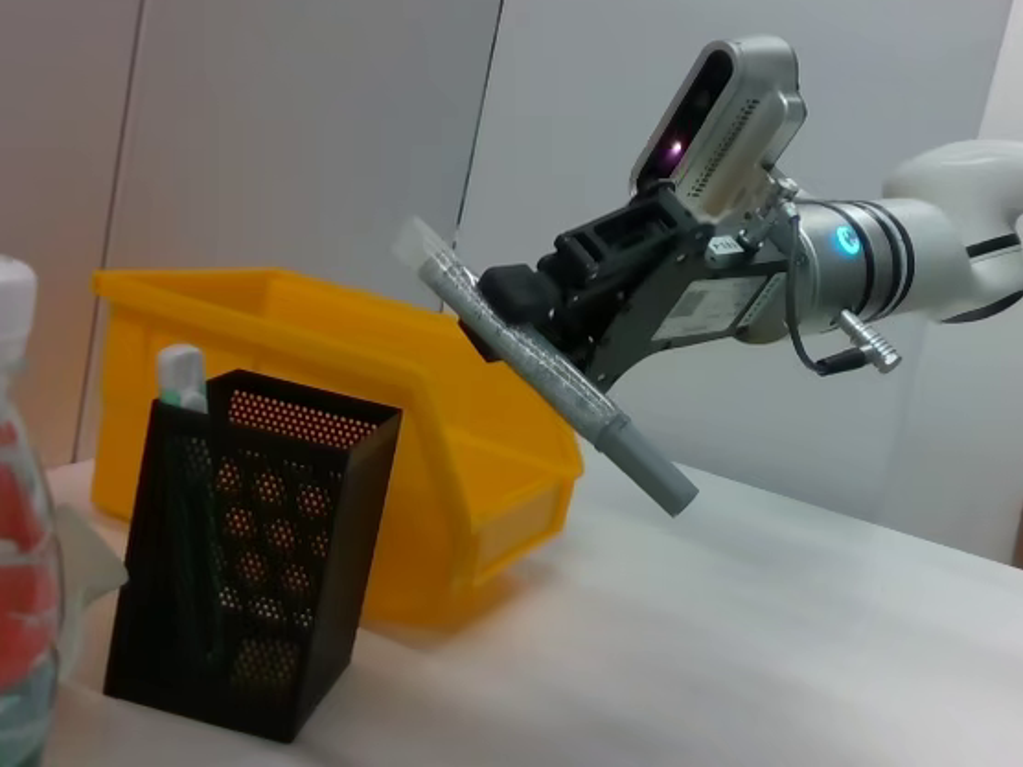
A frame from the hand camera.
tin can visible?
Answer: No.
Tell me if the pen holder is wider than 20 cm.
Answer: No.
